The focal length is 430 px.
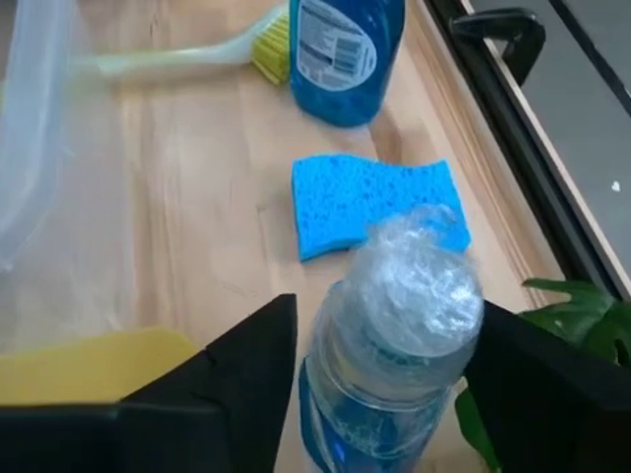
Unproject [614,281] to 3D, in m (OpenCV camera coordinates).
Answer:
(0.182, 0.028, 0.246)

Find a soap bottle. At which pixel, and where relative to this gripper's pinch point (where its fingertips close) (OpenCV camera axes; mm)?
(393,343), offset (-2, 2, -25)

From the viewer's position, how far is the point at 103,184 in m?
0.277

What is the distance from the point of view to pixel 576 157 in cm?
143.1

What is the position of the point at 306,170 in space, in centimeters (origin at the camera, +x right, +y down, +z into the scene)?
(-0.5, -4.2, 27.0)

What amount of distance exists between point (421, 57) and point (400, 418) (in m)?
0.332

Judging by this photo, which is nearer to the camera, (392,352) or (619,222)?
(392,352)

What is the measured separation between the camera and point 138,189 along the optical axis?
0.277m

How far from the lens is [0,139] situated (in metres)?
0.105

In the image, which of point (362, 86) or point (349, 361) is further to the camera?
point (362, 86)

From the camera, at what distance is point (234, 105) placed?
1.039 feet

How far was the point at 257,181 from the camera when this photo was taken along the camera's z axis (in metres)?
0.286

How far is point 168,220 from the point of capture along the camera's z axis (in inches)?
10.57

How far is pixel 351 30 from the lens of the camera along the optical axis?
0.247 meters

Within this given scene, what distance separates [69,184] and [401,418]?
0.860 feet

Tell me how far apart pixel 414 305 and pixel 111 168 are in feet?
0.843

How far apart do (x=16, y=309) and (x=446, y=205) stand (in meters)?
0.250

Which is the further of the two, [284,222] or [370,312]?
[284,222]
